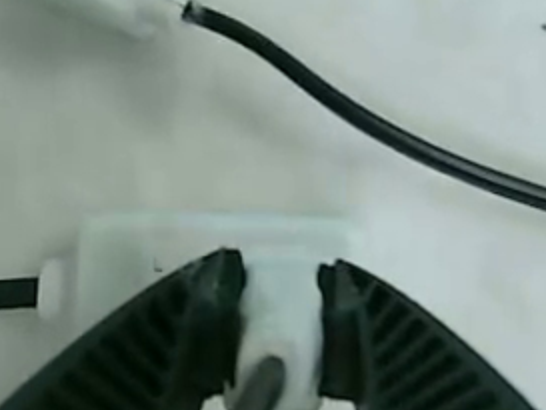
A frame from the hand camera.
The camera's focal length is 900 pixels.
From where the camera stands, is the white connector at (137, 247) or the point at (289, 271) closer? point at (289, 271)
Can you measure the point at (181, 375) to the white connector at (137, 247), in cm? 5.1
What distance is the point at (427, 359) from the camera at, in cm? 11.0
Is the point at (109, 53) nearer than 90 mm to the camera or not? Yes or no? No.
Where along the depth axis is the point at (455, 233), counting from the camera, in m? 0.153
